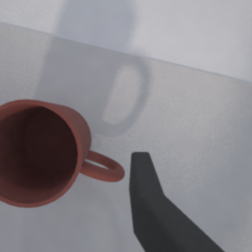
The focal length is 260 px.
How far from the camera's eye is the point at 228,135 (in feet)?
0.968

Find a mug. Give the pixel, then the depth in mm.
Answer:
[36,153], 277 mm

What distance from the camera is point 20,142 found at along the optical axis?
0.264 m

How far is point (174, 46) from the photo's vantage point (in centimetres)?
28.8

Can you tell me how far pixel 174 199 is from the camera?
0.294 m

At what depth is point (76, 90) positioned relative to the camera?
0.281 metres

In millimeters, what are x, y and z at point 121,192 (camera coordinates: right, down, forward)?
(-5, 73, 290)

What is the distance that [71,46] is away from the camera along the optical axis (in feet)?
0.914

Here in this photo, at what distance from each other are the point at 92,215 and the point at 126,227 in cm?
4.0

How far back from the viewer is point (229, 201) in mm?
299

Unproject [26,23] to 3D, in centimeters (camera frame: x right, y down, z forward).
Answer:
(-10.5, -10.8, 27.6)

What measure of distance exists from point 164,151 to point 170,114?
40 mm

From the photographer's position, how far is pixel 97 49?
28.1 centimetres

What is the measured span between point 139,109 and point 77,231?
15.1 centimetres
